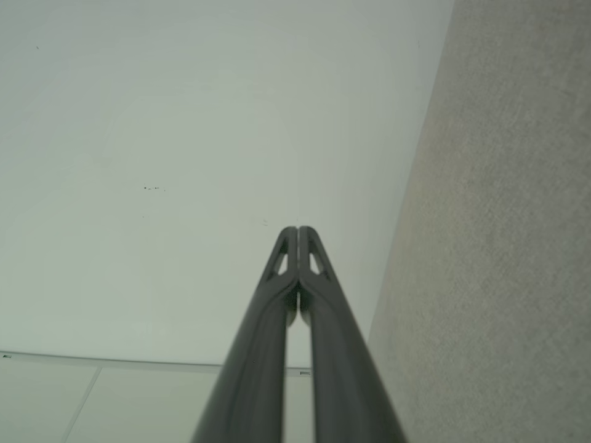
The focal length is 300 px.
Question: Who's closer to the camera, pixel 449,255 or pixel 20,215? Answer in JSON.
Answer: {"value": "pixel 449,255"}

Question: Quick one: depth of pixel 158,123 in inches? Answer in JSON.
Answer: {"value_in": 21.0}

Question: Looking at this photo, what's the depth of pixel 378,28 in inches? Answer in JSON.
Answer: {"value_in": 18.3}

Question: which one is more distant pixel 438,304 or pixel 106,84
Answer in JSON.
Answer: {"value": "pixel 106,84"}

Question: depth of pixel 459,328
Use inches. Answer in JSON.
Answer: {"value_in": 9.5}

